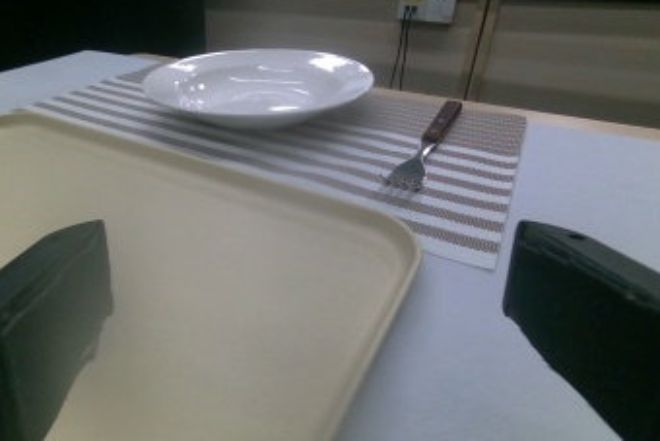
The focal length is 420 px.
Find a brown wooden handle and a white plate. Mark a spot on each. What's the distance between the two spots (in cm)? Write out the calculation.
Brown wooden handle: pixel (443, 123), depth ≈ 35.7 cm
White plate: pixel (253, 88), depth ≈ 44.7 cm
Offset across the image ≈ 17.3 cm
Depth offset = 44.7 - 35.7 = 9.0 cm
Distance = √(offset across the image² + depth offset²) = √(17.3² + 9.0²) = 19.5 cm
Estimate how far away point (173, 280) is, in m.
0.20
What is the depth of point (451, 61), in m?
1.38
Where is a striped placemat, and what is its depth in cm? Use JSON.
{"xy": [330, 154], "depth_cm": 32.5}
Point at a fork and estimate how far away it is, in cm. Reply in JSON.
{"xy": [408, 175], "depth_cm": 29.3}
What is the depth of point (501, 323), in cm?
18.1
